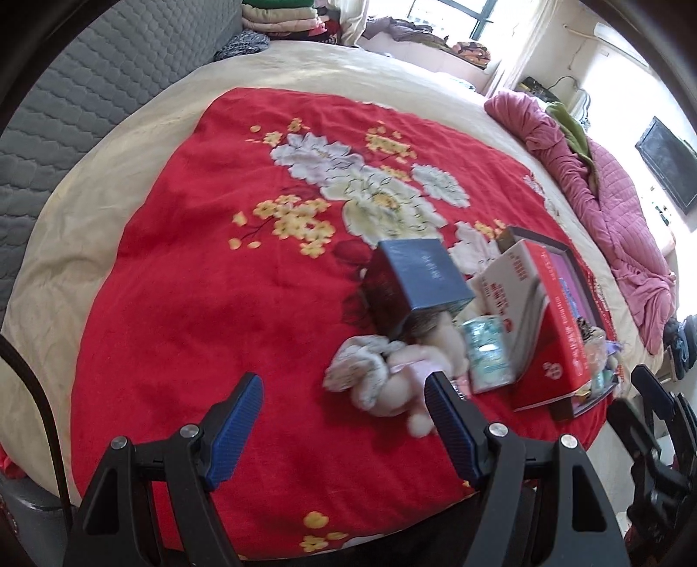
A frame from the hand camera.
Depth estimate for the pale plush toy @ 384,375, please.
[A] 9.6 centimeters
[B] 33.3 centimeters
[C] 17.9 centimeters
[C] 17.9 centimeters
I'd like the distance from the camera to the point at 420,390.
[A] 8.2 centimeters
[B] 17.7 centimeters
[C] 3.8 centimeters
[B] 17.7 centimeters
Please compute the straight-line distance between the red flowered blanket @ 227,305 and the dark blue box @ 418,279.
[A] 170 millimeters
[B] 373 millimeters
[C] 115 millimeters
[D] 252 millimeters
[A] 170 millimeters
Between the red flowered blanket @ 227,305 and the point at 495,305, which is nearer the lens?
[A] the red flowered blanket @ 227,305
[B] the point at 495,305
[A] the red flowered blanket @ 227,305
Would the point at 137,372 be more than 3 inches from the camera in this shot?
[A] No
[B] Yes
[B] Yes
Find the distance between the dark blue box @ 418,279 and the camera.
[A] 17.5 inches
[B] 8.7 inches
[B] 8.7 inches
